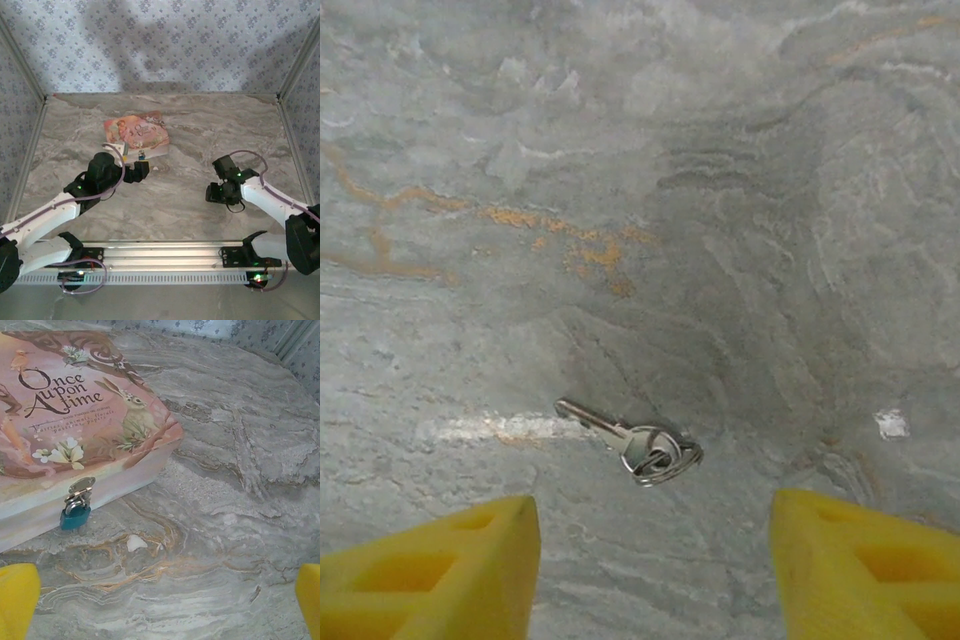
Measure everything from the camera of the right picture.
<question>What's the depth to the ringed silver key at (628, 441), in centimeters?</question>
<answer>approx. 11.7 centimeters</answer>
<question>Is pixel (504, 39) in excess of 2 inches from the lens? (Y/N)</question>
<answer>Y</answer>
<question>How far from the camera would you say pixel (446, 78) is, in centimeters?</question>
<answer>approx. 10.2 centimeters</answer>
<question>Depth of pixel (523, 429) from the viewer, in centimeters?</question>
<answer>approx. 12.1 centimeters</answer>
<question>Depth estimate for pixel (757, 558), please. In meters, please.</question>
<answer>approx. 0.119 meters</answer>
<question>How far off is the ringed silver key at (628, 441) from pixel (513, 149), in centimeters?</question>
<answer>approx. 6.6 centimeters</answer>
